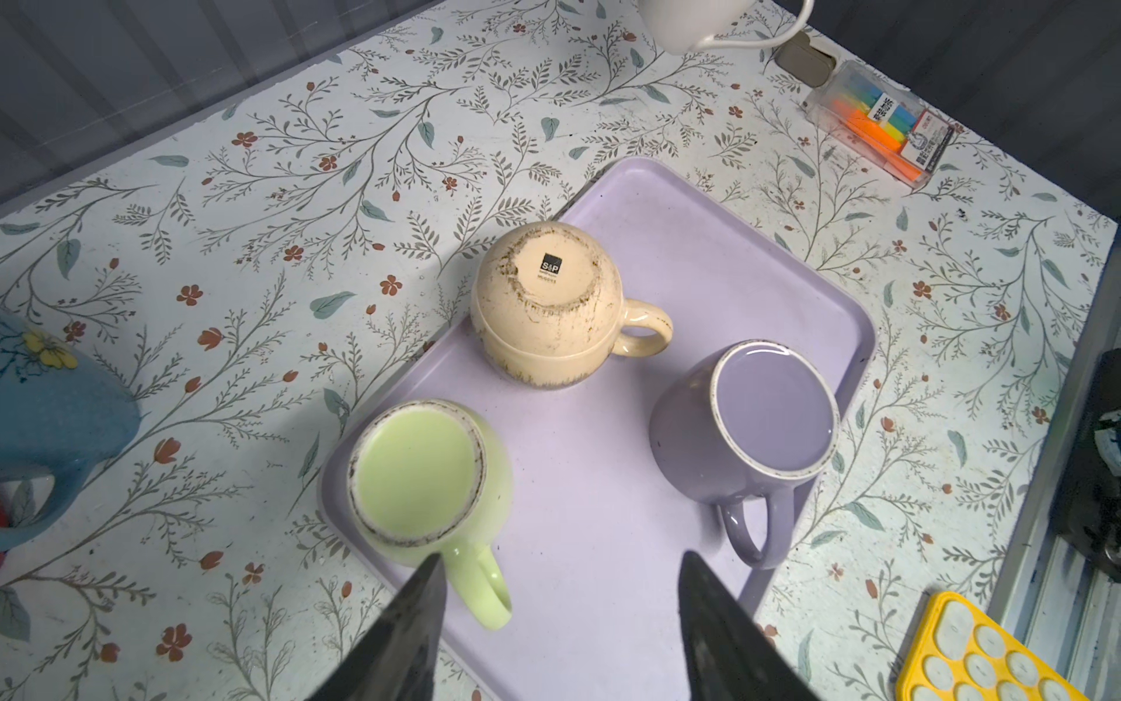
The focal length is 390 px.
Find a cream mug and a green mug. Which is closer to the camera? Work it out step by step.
Cream mug: pixel (546, 304), depth ≈ 21.9 cm
Green mug: pixel (424, 474), depth ≈ 16.9 cm
Depths: 16.9 < 21.9
Closer: green mug
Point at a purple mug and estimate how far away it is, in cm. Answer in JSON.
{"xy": [759, 419], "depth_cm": 21.4}
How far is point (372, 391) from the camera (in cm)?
28.2
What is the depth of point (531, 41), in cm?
43.6
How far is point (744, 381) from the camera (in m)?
0.220
